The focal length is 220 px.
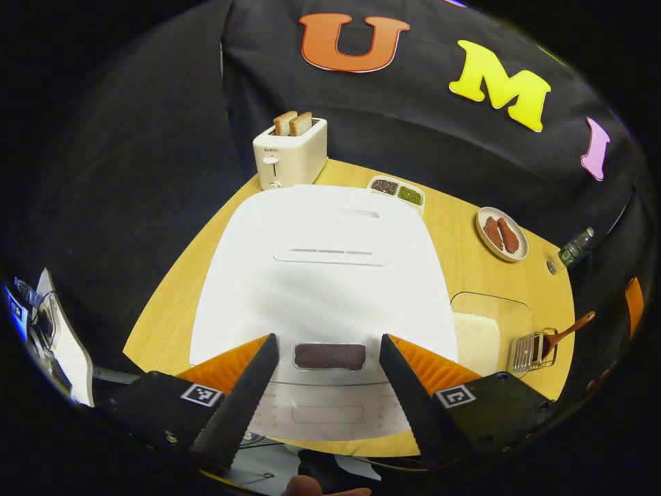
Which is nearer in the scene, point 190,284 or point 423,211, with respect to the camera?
point 190,284

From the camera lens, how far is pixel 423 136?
0.512 metres

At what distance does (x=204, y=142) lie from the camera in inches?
21.19

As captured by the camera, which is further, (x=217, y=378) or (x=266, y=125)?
(x=266, y=125)

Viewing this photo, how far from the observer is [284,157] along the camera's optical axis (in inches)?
14.57

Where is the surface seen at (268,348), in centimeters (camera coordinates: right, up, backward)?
(-4.2, -7.7, -13.0)

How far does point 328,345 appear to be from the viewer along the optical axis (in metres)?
0.152

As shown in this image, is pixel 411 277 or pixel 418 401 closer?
pixel 418 401

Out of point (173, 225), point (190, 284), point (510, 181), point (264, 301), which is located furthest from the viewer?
point (173, 225)

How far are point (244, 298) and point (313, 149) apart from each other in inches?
14.72

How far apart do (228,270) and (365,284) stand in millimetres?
124

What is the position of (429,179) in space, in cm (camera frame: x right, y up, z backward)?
(31.3, 24.8, -61.4)

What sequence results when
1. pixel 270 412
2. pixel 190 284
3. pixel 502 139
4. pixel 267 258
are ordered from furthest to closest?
pixel 502 139 → pixel 190 284 → pixel 267 258 → pixel 270 412

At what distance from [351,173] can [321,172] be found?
77 millimetres

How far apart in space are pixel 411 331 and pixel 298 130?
433 millimetres

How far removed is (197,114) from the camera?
0.447 meters

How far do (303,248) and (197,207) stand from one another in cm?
65.5

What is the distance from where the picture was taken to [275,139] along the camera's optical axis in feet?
1.189

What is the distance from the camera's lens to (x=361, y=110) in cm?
50.3

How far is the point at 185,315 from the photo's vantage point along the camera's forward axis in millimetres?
285

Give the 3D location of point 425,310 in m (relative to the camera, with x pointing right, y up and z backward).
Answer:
(0.082, -0.061, -0.170)

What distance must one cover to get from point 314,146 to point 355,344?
0.421 meters

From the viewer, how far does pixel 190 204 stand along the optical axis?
630 millimetres
